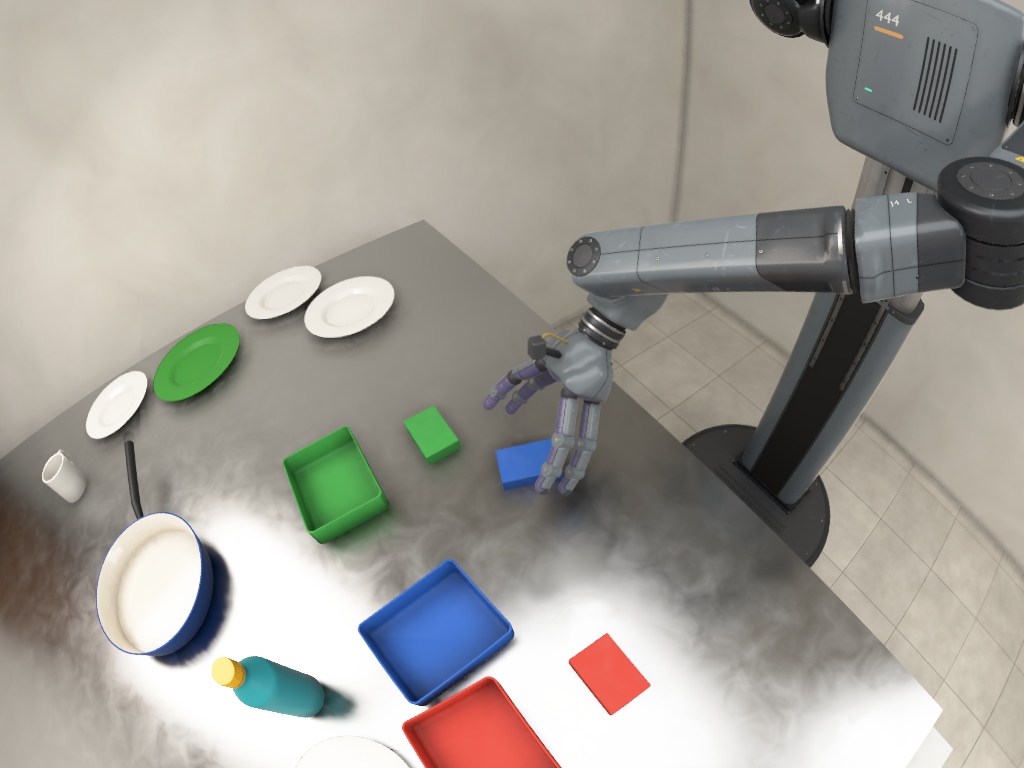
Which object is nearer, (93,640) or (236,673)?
(236,673)

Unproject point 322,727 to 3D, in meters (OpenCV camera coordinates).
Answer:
(-0.247, 0.448, 0.471)

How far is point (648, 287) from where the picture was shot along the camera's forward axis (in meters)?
0.479

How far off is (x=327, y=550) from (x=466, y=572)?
219mm

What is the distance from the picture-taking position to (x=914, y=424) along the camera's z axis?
149.7cm

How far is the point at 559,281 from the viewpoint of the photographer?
2.108 m

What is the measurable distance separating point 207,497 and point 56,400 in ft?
3.324

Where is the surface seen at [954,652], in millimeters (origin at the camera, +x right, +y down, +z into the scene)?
(1623, 985, 987)

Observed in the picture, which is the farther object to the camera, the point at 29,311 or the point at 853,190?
the point at 853,190

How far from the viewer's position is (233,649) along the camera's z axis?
540mm

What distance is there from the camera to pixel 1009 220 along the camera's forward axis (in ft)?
0.627

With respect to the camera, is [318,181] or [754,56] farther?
[754,56]

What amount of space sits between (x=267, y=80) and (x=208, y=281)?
61.9 centimetres

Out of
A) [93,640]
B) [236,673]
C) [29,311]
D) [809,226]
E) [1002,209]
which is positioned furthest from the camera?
[29,311]

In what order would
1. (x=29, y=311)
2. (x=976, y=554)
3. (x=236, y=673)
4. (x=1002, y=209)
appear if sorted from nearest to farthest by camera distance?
(x=1002, y=209)
(x=236, y=673)
(x=29, y=311)
(x=976, y=554)

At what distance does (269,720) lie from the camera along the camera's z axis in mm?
472

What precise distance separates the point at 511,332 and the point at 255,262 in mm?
899

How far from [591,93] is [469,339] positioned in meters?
1.250

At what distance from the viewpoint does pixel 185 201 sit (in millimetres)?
1035

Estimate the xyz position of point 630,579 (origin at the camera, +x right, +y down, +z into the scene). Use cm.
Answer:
(16.0, 26.4, 59.0)

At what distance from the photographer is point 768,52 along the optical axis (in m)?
1.320

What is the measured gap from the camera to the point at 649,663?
509mm

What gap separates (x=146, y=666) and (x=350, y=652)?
1.256ft
